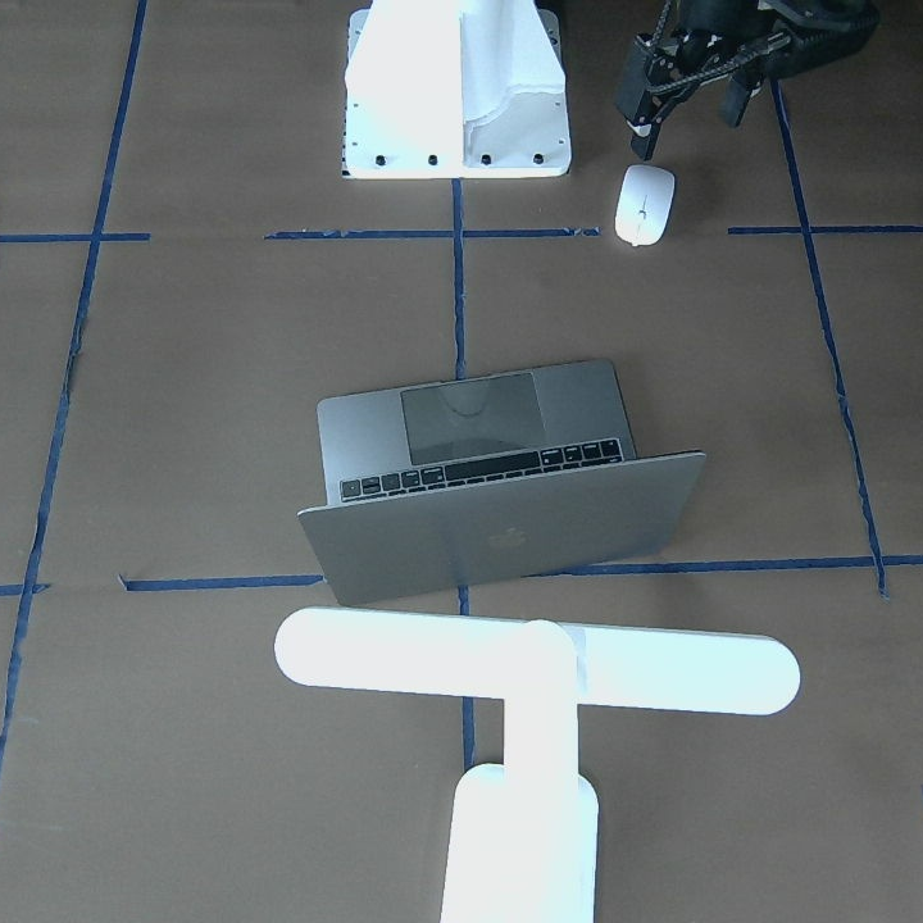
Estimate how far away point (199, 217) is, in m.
0.993
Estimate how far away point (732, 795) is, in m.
0.762
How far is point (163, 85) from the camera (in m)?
1.067
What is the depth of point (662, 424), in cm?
91.2
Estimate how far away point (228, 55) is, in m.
1.091
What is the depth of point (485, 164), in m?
1.021
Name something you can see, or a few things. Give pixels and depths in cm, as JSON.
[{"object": "white desk lamp", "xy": [522, 828], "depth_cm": 42.3}]
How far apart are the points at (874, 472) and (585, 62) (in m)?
0.624
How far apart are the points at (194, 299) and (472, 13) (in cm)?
41.7
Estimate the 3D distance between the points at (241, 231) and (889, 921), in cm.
91.9
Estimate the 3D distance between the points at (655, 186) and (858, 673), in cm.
56.8
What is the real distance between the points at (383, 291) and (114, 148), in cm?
36.9
